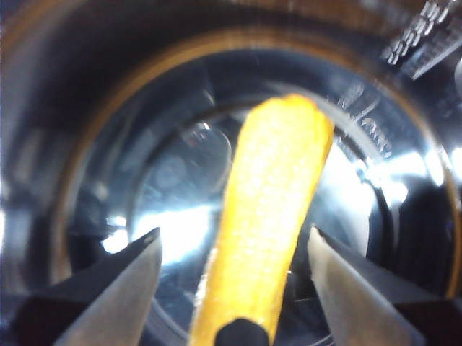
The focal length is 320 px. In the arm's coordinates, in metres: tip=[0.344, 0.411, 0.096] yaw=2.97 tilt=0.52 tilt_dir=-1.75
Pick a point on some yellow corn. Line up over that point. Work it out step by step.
Yellow corn: at (278, 217)
Where the gripper would land: (236, 234)
Offset right in the image ≈ 0.016 m
Offset up in the image ≈ 0.008 m
Image right, in the arm's axes = (cos(yaw), sin(yaw)) = (cos(2.97), sin(2.97)) = (-0.985, 0.171)
Image up, in the arm's axes = (-sin(yaw), cos(yaw)) = (-0.171, -0.985)
Move = offset right · image right + offset up · image up = 0.016 · (-0.985, 0.171) + 0.008 · (-0.171, -0.985) = (-0.017, -0.005) m
Goal = tip + move = (0.344, 0.411) + (-0.017, -0.005) = (0.327, 0.406) m
Distance to move = √((-0.017)² + (-0.005)²) = 0.018 m
Lined up already (within 0.02 m)? 0.018 < 0.02, so yes
